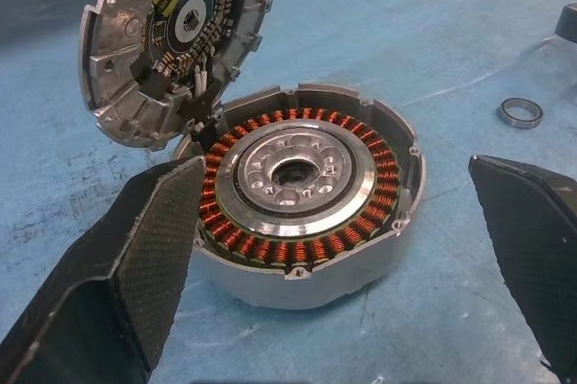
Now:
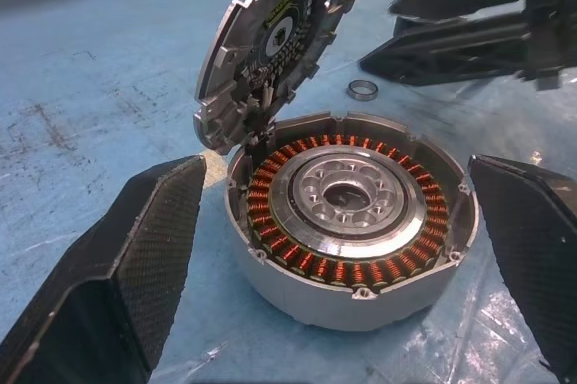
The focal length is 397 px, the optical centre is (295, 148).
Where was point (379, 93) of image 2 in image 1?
[544, 118]
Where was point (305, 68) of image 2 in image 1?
moved
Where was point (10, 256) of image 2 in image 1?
hidden
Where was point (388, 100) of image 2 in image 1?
[554, 127]
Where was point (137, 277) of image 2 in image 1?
on the gripper
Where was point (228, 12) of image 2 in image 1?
moved
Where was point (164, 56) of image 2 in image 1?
[267, 69]
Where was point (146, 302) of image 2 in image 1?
on the gripper
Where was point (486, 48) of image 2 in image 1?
out of view
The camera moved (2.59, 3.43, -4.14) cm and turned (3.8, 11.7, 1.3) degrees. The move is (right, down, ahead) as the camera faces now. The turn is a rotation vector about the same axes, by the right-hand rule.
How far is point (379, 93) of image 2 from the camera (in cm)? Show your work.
In image 1: (544, 118)
Lens distortion: small
With the camera's turn undone = (544, 118) rotated by (-3.8, -11.7, -1.3) degrees = (442, 142)
Parallax in x = 442 - 379 = 63 px
Pixels from centre = 442 - 295 = 147 px
Depth = (focal length × move right - pixels from centre × move ahead) / parallax = (397 × 2.59 - 147 × (-4.14)) / 63 = (1028.23 - (-608.58)) / 63 = 1636.81 / 63 = 26.0 cm
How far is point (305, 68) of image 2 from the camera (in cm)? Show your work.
In image 1: it moved, so can't triangulate
Depth by eye ≈ 17.2 cm
